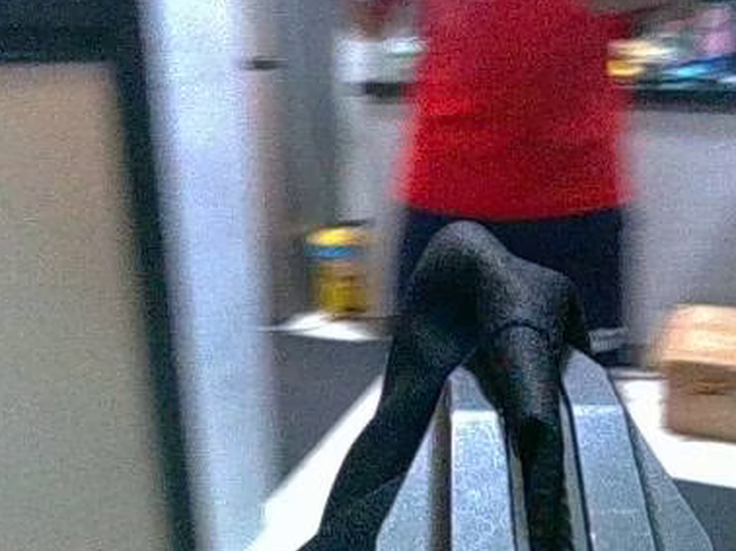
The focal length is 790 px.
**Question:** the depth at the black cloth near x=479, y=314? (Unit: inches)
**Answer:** 4.0 in

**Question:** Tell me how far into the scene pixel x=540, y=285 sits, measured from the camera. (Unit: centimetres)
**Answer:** 10.5 cm

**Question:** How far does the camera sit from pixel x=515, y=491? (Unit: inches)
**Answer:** 3.1 in

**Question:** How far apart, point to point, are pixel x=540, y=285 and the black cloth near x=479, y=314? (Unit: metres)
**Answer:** 0.010 m

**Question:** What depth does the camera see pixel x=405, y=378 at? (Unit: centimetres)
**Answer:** 12.6 cm

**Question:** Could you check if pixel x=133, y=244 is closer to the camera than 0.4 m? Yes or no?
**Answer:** no

